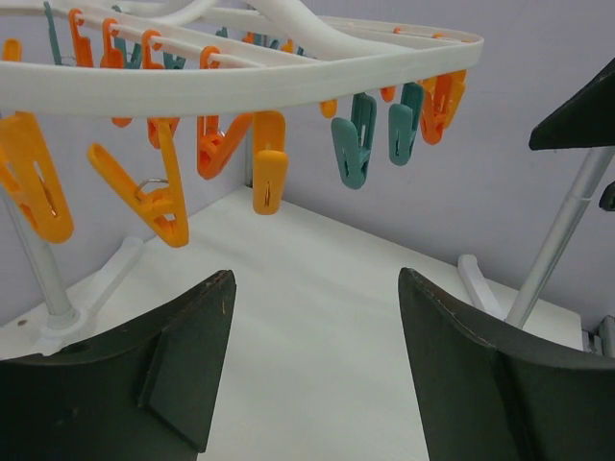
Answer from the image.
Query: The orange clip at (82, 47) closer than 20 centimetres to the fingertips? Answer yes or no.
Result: no
